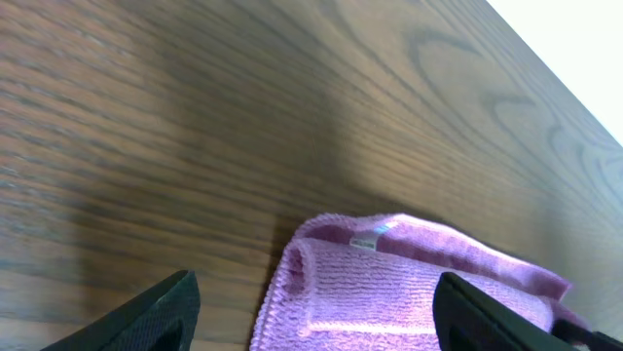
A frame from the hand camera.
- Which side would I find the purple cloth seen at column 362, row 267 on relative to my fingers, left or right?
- right
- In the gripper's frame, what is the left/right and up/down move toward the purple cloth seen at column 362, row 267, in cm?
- right by 2.3 cm; down by 2.9 cm
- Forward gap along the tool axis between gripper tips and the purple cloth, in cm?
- 4.1 cm
